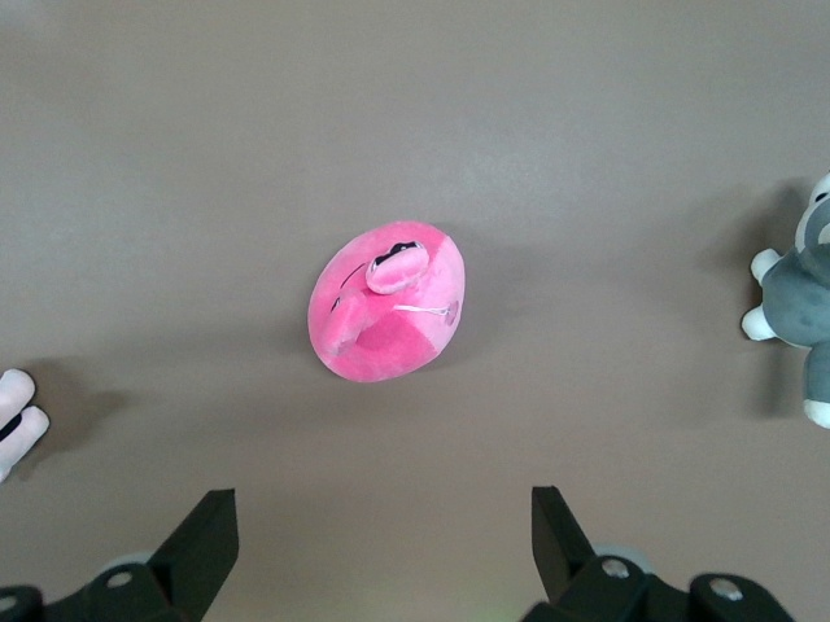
Give an estimate of the distance between the small pale pink-and-white dog plush located at (23, 424) and the toy located at (387, 298). Measure in millimetres.
504 mm
Does the toy located at (387, 298) stretch wider than 400 mm? Reply YES or NO.
NO
Say the depth of the small pale pink-and-white dog plush located at (23, 424). Measure in millimetres.
610 mm
What's the distance from my viewpoint to the toy located at (387, 298)? Measure in millimetres.
455 mm
